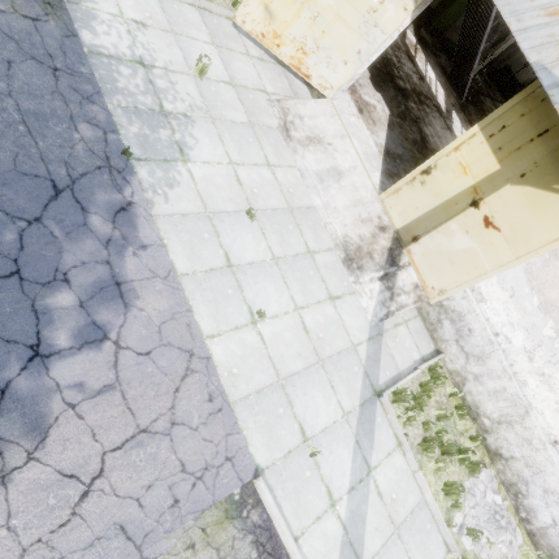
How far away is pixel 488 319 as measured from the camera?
28.2ft

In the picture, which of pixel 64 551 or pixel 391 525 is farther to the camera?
pixel 391 525

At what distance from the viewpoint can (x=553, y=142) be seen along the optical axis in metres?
7.36

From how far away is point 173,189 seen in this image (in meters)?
6.82

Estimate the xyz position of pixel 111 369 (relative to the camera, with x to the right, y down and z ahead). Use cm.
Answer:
(-201, 109, 503)

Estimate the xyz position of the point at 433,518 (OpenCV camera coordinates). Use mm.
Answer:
(2786, 4313, 7174)

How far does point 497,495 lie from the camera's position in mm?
8577

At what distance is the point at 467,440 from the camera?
879cm

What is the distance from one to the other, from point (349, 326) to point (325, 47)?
6291mm

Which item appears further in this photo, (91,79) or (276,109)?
(276,109)

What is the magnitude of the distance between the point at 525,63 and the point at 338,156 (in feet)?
86.1

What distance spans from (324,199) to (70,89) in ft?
16.5

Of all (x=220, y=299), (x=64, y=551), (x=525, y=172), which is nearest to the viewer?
(x=64, y=551)

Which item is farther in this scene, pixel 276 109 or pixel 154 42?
pixel 276 109

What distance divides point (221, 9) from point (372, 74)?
534cm

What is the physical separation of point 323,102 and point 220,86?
113 inches

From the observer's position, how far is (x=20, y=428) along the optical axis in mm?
4253

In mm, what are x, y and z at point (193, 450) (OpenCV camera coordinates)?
(-1078, 2158, 5176)

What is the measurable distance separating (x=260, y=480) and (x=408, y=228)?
6.54 meters

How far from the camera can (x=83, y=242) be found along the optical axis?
5531 millimetres

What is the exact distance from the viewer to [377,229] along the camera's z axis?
9.60 meters

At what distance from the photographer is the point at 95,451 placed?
4550mm

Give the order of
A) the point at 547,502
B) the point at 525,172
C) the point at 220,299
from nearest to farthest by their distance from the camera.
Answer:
the point at 220,299, the point at 525,172, the point at 547,502
